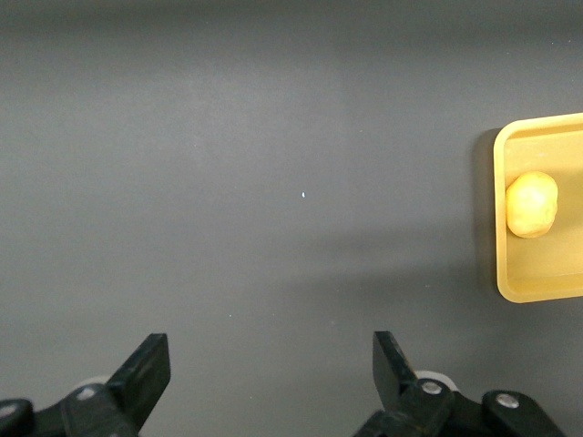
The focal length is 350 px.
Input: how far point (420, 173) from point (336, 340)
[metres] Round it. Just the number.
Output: 0.29
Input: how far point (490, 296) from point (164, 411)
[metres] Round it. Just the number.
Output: 0.56
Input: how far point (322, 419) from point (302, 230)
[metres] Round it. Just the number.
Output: 0.32
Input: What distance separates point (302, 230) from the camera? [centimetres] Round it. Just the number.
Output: 53
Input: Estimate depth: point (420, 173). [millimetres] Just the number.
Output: 519
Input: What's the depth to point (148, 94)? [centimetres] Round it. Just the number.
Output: 50
